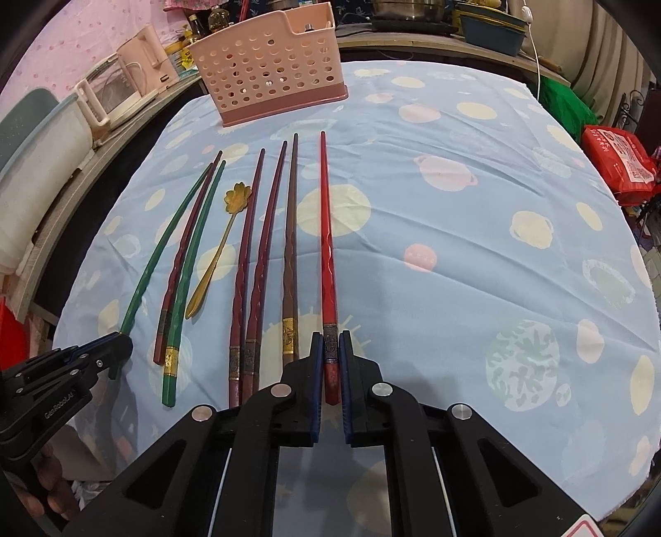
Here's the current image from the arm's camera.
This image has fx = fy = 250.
As for point x=236, y=266 and point x=173, y=224, the farther away is point x=173, y=224.
Of point x=342, y=124 and point x=303, y=279, the camera is farther from point x=342, y=124.
Between point x=158, y=322 and point x=318, y=122, the nearer to the camera turns out to be point x=158, y=322.
From the lens, point x=500, y=303 is about 12.1 cm away.
